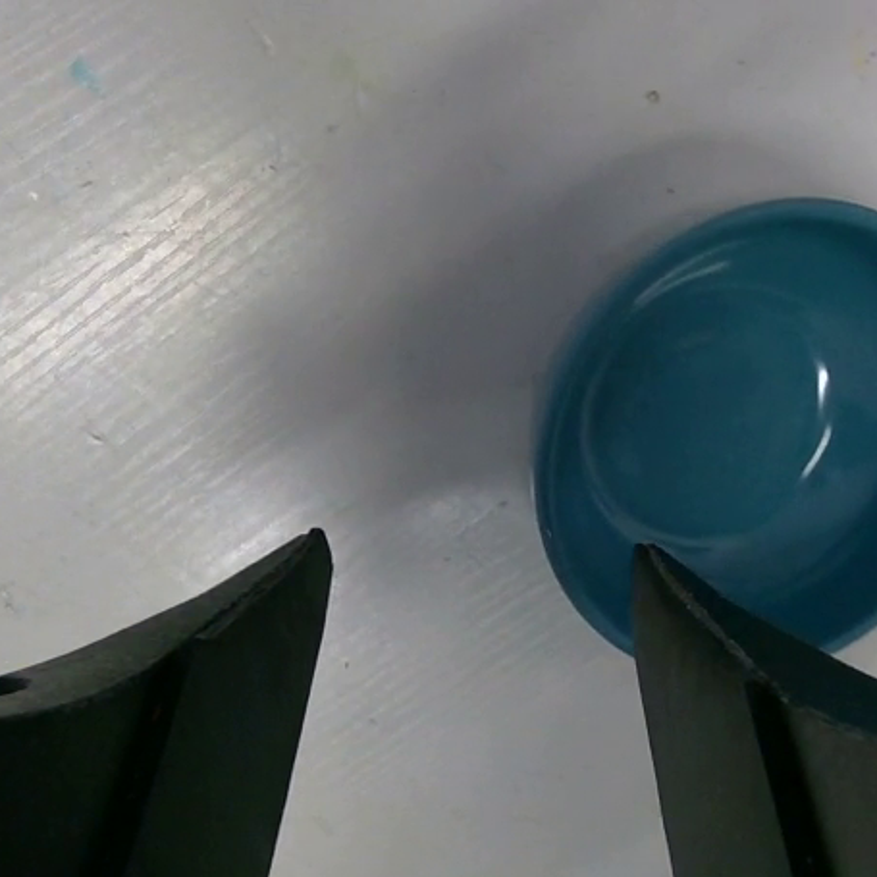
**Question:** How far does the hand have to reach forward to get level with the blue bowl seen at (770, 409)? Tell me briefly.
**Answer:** 7 centimeters or so.

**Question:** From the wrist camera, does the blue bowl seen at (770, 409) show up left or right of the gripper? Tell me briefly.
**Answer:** For the blue bowl seen at (770, 409), it's right.

